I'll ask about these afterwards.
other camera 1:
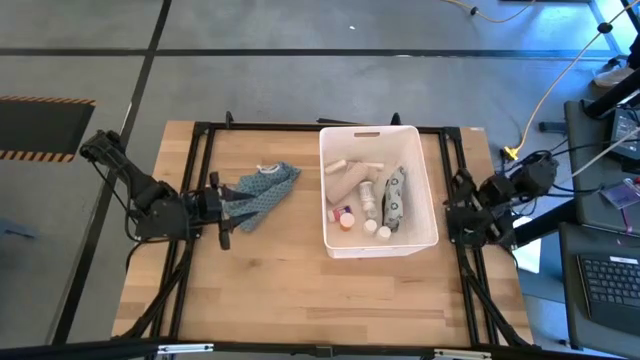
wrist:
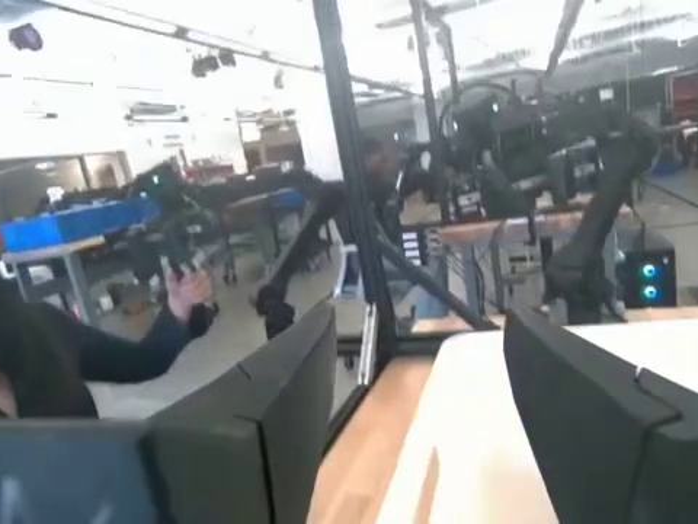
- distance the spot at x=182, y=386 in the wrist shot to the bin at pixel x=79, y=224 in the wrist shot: 1.12 meters
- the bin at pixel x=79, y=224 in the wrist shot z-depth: 2.76 meters
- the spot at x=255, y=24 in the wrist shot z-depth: 4.28 meters
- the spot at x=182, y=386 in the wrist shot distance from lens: 2.84 meters
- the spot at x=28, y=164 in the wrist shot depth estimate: 3.72 meters
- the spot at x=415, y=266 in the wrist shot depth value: 0.87 meters
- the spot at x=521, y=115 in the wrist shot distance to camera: 0.61 meters
